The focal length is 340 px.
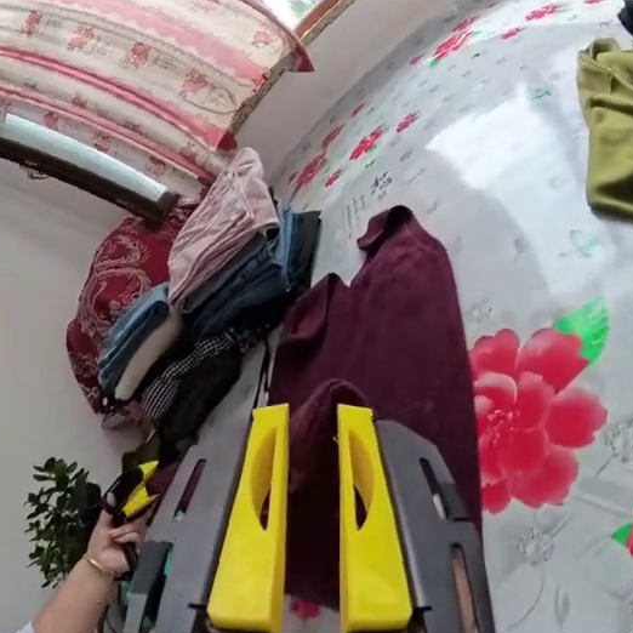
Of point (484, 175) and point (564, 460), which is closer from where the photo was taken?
point (564, 460)

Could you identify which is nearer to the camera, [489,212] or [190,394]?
[489,212]

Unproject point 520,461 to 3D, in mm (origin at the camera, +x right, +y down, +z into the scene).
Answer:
(282, 176, 387)

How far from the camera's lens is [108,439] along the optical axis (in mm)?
1962

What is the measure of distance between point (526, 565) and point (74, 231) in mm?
3570

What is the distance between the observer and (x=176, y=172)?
2.40 m

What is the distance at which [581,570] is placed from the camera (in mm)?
243

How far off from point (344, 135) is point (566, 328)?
1.81 metres

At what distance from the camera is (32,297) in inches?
83.21

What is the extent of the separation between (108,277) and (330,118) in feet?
5.91

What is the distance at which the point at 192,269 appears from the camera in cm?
113.3

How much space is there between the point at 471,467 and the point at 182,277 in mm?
1068

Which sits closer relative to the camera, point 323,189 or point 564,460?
point 564,460

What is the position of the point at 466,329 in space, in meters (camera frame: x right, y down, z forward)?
(0.271, 0.012, 0.596)

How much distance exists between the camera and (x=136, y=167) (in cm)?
232.0

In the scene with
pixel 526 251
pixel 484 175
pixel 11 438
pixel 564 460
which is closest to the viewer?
pixel 564 460

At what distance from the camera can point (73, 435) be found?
1813 mm

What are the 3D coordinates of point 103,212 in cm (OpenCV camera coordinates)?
(-186.6, -105.4, 275.1)

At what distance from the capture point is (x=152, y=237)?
2.24 metres

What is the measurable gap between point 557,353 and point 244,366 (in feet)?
3.76

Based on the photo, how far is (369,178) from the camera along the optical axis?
4.346 ft

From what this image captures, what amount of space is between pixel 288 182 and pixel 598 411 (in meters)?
2.31

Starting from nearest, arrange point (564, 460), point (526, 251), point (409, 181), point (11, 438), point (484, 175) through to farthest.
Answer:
point (564, 460), point (526, 251), point (484, 175), point (409, 181), point (11, 438)
